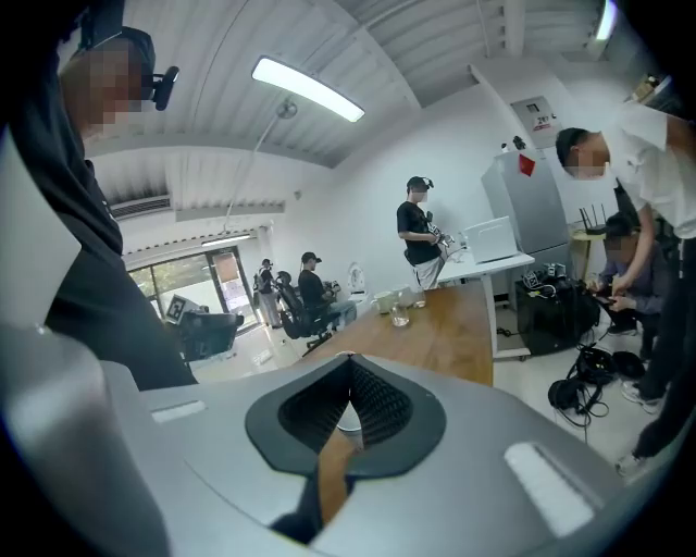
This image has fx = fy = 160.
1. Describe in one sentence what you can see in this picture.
A fisheye view of a white-walled room where several people in caps stand, sit or crouch around tables and equipment, with a grey gripper-like device in the foreground.
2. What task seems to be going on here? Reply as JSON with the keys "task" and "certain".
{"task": "people handling or setting up equipment and cables in a workroom", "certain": false}
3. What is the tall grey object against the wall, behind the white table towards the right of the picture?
A refrigerator
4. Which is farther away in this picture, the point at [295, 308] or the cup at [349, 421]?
point at [295, 308]
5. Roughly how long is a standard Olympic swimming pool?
A standard Olympic swimming pool is 50 metres long.
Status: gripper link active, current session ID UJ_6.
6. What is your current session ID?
My current session ID is UJ_6.
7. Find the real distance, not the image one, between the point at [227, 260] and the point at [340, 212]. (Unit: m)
3.82
